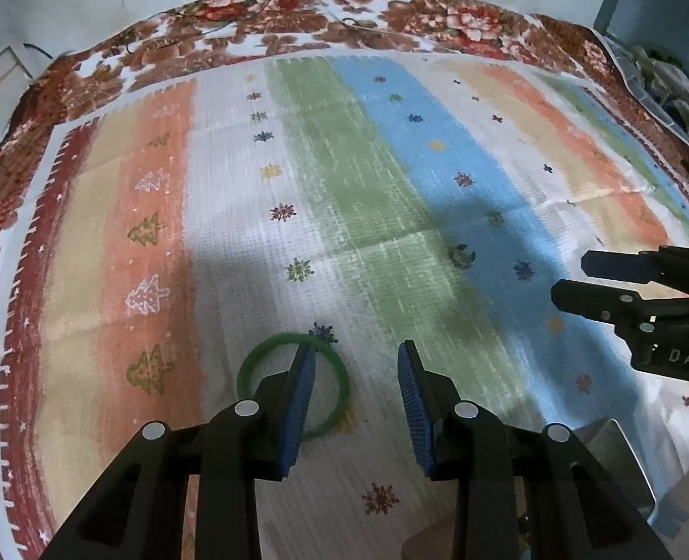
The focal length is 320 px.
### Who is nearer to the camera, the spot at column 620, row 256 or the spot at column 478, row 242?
The spot at column 620, row 256.

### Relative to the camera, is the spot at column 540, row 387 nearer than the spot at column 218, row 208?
Yep.

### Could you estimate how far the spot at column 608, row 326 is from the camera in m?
0.223m.

